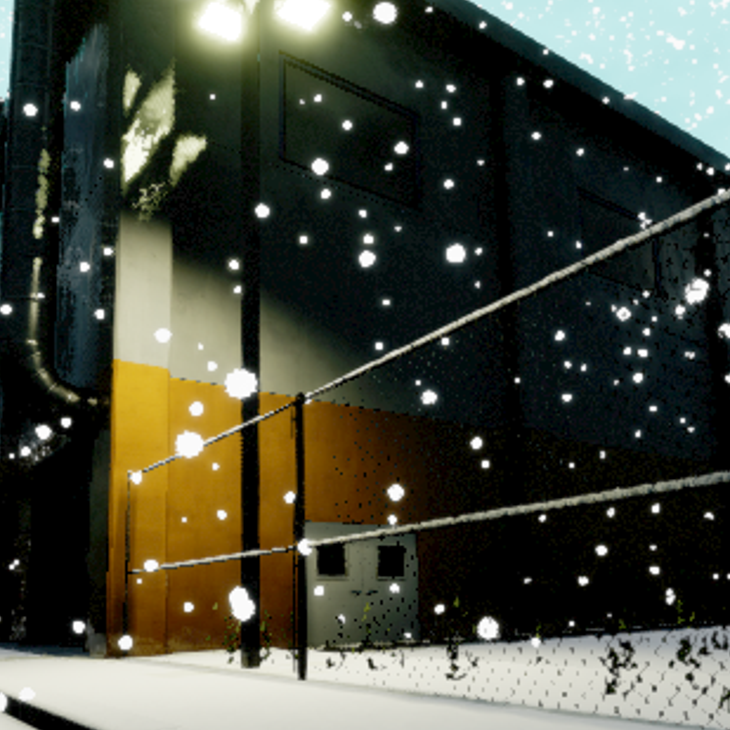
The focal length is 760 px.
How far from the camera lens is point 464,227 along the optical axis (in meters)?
20.0

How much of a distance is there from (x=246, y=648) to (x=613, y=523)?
47.1ft

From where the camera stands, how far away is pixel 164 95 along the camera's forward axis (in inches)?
596

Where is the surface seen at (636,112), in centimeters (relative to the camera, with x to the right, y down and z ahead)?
(829, -747, 2446)

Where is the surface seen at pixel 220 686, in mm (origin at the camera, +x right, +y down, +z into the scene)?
(-1398, 3120, 6928)

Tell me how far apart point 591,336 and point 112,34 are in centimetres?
1411

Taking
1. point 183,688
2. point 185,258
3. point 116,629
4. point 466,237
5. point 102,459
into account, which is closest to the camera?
point 183,688

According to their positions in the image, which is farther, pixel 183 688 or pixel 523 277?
pixel 523 277

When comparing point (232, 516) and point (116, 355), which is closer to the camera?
point (116, 355)

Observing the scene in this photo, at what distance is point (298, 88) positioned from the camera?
18057 mm

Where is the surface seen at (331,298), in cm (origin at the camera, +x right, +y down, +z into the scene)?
(-72, -131, 1682)

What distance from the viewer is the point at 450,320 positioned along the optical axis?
1881 cm

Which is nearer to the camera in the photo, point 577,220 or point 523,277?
point 523,277

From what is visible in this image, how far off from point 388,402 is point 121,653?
7877 millimetres

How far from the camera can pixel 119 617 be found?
38.7 feet

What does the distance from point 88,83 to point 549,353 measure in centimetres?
1315

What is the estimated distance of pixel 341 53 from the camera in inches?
747

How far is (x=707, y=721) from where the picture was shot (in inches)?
162

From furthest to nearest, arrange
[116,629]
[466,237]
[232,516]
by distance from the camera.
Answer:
[466,237], [232,516], [116,629]

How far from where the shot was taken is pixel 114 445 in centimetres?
1262

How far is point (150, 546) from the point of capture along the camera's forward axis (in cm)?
1244

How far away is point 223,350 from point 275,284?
6.54ft

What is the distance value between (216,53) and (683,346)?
658 inches
